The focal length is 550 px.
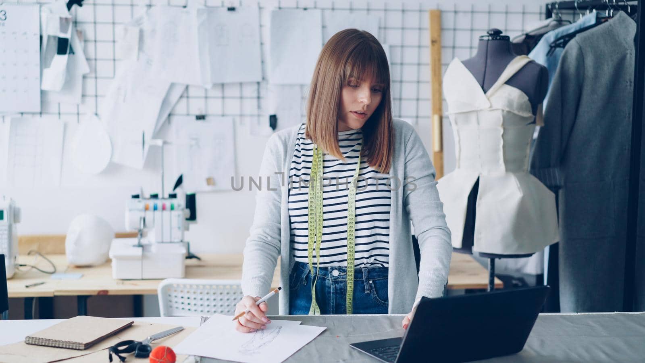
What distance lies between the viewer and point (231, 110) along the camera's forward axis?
2.61m

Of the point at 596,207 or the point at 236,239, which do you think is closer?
the point at 596,207

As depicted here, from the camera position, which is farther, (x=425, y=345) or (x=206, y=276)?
(x=206, y=276)

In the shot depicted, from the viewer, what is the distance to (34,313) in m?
2.46

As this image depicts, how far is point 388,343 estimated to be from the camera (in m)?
1.08

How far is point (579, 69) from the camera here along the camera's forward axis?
2.05 m

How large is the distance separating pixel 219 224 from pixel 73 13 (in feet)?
3.84

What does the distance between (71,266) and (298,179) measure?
54.7 inches

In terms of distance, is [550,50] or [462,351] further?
[550,50]

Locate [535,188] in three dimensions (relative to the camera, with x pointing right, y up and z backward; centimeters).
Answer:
(77, -2, -199)

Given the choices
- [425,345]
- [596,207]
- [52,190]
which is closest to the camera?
[425,345]

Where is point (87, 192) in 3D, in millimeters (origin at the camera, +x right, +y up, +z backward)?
(-1103, -52, -2588)

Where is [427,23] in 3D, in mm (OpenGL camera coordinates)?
(499, 753, -2629)

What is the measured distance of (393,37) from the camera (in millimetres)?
2625

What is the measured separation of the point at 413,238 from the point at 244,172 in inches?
49.1

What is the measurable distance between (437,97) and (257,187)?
1391 mm

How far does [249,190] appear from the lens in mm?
2678

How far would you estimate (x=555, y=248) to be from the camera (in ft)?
7.23

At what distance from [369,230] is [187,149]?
4.64ft

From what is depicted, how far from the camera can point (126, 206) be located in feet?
7.28

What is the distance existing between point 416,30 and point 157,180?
142 centimetres

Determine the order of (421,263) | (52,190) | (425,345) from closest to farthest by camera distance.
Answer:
(425,345) < (421,263) < (52,190)

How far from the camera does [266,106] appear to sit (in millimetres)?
2617
